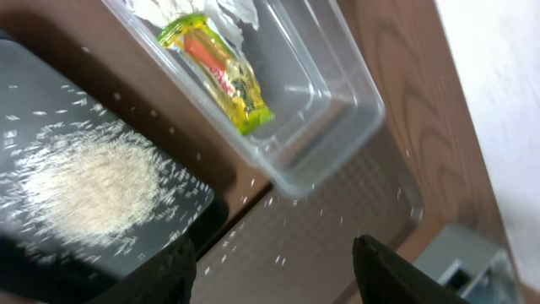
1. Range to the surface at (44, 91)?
240 mm
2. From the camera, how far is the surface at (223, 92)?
289 mm
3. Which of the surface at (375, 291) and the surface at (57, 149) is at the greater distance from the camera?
The surface at (57, 149)
